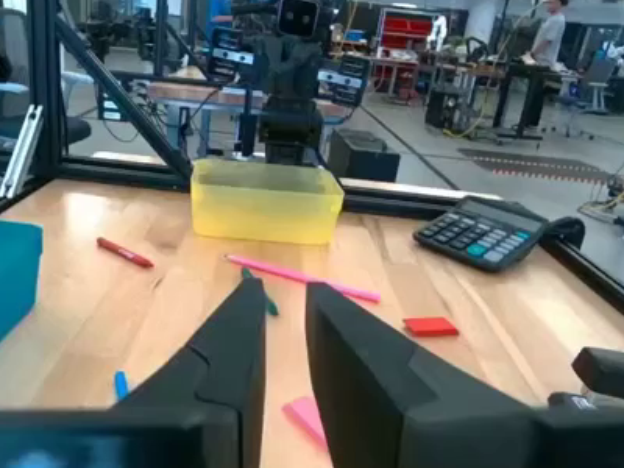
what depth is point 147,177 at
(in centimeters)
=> 74.0 centimeters.
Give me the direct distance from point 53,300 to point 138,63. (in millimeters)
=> 2178 millimeters.
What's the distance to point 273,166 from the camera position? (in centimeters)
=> 71.4 centimeters.
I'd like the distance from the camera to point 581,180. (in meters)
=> 4.597 meters.
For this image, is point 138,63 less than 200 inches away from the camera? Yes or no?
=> Yes.
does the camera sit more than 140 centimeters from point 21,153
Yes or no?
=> No.
